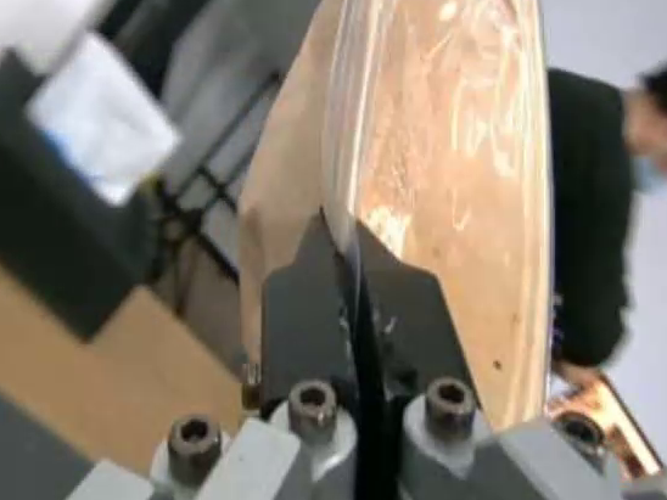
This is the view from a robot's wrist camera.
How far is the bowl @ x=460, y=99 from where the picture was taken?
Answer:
8.1 inches
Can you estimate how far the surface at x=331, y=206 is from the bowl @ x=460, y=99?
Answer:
3.2 inches
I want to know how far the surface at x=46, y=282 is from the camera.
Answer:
21.6 inches
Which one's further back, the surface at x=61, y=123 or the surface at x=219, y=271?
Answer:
the surface at x=219, y=271
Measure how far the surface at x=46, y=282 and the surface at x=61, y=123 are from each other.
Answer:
4.6 inches
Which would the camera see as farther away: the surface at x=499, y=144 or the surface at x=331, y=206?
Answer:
the surface at x=499, y=144
